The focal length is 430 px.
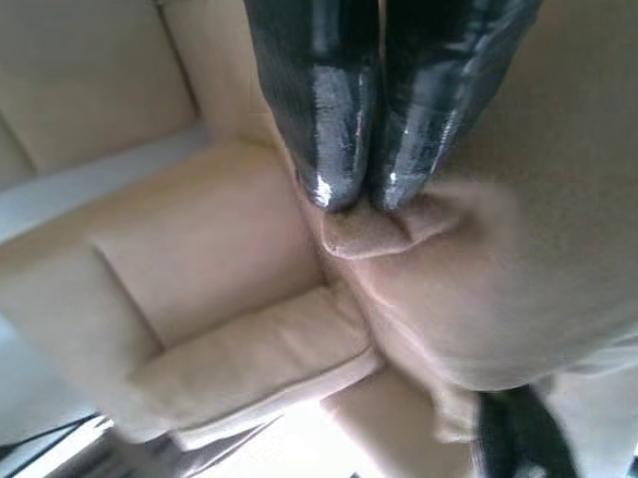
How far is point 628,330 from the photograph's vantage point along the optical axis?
0.134m

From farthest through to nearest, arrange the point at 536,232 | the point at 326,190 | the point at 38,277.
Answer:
the point at 38,277 > the point at 536,232 > the point at 326,190

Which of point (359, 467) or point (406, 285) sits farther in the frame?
point (359, 467)

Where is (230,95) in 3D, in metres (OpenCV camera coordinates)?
(-0.185, -0.301, 0.915)

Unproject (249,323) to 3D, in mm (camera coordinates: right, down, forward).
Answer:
(-147, 178, 917)

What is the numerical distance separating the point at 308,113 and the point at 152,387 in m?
0.946

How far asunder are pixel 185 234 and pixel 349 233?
2.614 feet

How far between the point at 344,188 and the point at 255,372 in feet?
2.899

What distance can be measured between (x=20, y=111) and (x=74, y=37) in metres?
0.195

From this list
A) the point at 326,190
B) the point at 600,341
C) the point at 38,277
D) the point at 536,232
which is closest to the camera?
the point at 326,190

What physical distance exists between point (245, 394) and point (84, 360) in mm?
332

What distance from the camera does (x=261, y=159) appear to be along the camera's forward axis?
0.860m

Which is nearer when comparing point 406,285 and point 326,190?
point 326,190

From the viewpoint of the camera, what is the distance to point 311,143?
6.6 cm

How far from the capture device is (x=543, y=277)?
0.379 feet

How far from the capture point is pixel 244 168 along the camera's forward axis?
85.2cm

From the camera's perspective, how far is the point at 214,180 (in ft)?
2.763

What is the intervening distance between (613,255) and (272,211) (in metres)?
0.794

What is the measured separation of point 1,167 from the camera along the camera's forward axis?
95.7cm

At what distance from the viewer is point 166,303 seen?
0.893 metres

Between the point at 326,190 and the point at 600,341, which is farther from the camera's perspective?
the point at 600,341

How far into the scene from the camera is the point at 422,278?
124 mm

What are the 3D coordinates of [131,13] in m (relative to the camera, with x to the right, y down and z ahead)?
(-0.398, -0.479, 0.927)
